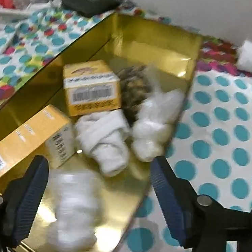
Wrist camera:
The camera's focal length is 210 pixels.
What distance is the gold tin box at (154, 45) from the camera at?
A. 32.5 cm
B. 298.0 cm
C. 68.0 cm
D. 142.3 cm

A. 32.5 cm

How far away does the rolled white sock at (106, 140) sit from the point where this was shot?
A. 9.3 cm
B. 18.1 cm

B. 18.1 cm

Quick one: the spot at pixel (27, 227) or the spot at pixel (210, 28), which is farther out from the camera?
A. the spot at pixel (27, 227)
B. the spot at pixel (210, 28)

B. the spot at pixel (210, 28)

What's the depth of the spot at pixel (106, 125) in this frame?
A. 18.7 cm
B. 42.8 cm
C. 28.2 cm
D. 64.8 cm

A. 18.7 cm

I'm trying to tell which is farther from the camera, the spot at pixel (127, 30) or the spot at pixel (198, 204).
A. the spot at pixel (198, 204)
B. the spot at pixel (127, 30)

B. the spot at pixel (127, 30)

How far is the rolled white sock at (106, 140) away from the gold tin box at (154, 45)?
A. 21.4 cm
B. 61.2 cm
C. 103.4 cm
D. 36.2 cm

A. 21.4 cm

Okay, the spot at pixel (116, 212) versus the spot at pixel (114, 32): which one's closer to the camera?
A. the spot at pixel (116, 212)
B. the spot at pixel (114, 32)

A. the spot at pixel (116, 212)

